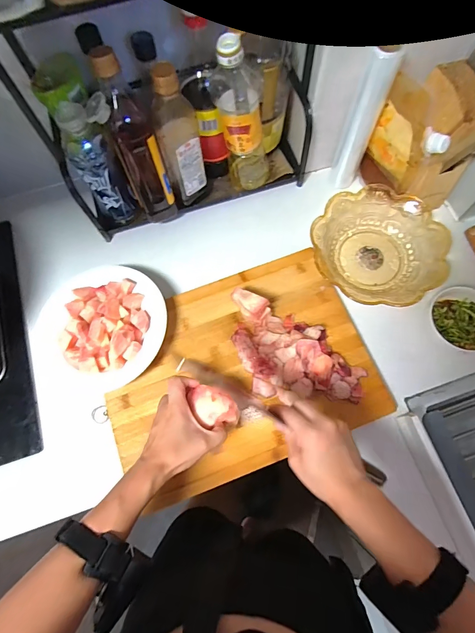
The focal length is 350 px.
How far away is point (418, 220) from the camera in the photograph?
63.3 centimetres

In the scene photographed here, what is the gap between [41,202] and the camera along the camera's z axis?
703 millimetres

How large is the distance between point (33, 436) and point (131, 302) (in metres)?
0.26

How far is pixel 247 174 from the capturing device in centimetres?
65.3

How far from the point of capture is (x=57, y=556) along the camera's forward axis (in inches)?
12.48

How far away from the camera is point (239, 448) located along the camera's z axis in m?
0.52

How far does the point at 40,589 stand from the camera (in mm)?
295

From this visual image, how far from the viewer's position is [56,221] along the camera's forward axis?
2.353 feet

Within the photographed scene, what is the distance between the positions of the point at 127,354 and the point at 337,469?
0.33m

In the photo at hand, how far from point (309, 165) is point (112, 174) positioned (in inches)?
14.50

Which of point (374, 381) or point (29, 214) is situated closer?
point (374, 381)

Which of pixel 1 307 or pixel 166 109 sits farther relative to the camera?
pixel 1 307

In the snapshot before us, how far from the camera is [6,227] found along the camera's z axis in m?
0.67

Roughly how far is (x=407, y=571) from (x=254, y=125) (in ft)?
1.91

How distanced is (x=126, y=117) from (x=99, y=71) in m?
0.06

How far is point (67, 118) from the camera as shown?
451 millimetres

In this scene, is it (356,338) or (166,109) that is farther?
(356,338)

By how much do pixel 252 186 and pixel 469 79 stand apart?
35.1cm

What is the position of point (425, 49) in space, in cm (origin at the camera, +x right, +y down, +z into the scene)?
(41.0, -58.3, 75.9)

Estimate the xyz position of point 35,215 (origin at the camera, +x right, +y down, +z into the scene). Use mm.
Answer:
(-404, -202, 694)

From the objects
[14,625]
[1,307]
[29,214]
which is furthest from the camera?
[29,214]

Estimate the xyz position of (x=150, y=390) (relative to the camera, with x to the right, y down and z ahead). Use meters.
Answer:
(-0.138, 0.118, 0.551)

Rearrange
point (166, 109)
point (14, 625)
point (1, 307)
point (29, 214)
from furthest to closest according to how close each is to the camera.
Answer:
point (29, 214)
point (1, 307)
point (166, 109)
point (14, 625)
